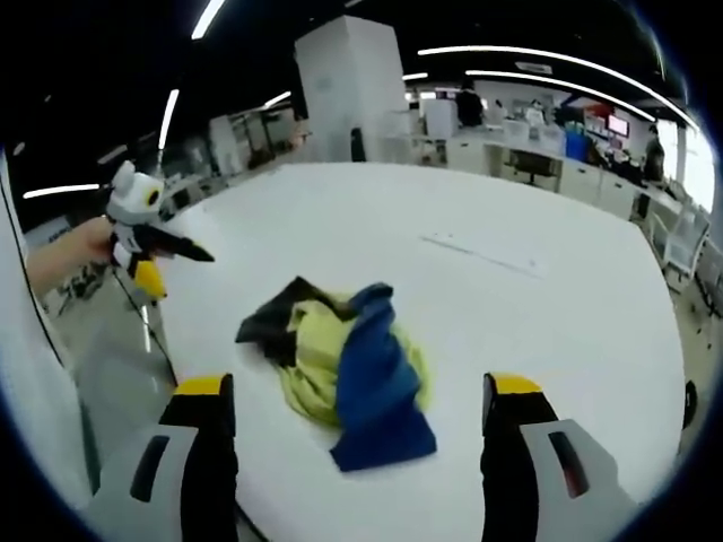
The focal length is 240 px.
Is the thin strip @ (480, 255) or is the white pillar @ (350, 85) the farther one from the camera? white pillar
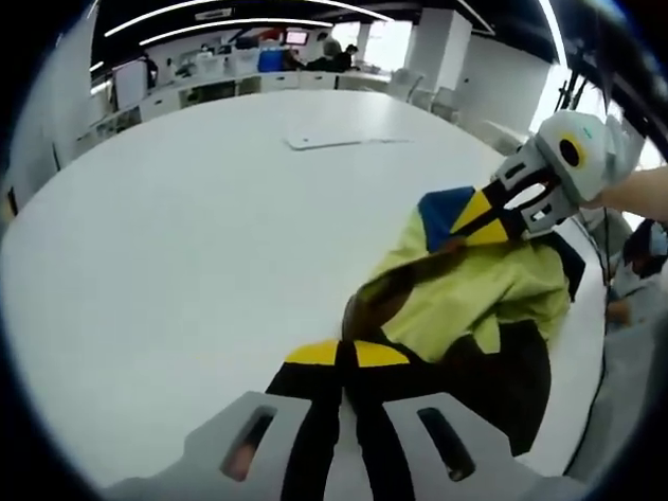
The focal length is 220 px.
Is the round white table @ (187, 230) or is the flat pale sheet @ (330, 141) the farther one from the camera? flat pale sheet
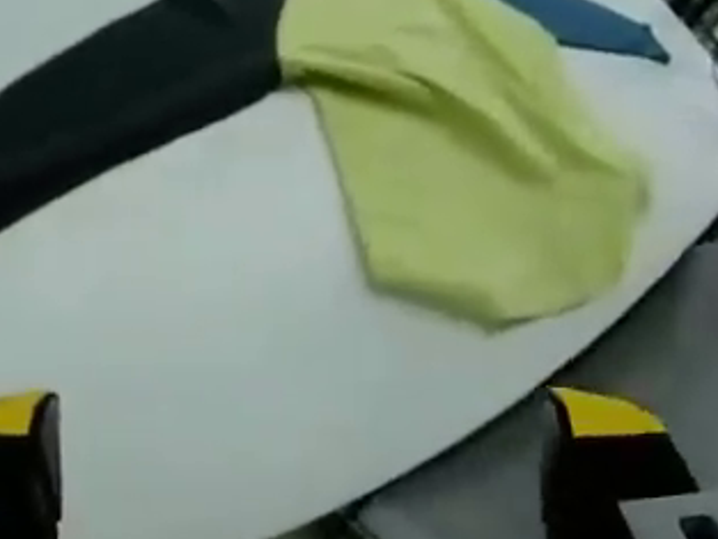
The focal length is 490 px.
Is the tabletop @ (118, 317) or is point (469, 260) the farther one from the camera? point (469, 260)
